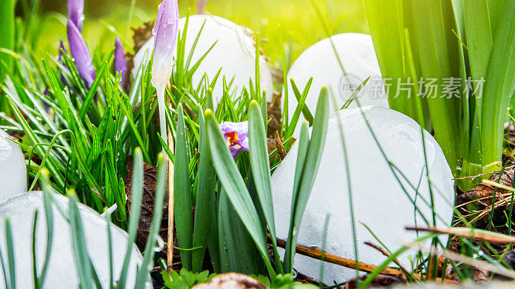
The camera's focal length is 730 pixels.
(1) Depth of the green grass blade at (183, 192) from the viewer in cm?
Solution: Estimated at 24.7 cm.
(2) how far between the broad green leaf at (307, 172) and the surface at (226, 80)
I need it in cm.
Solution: 12.9 cm or so.
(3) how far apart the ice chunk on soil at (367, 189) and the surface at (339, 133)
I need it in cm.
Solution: Approximately 2.2 cm.
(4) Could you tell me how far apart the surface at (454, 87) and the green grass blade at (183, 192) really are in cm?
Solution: The distance is about 12.5 cm.
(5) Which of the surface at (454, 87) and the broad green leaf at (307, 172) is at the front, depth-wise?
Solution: The broad green leaf at (307, 172), it seems.
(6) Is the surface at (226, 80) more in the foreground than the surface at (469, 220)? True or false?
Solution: false
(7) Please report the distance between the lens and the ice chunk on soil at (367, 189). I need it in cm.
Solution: Looks like 24.5 cm.
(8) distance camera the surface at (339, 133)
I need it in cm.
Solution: 25.5 cm or so.
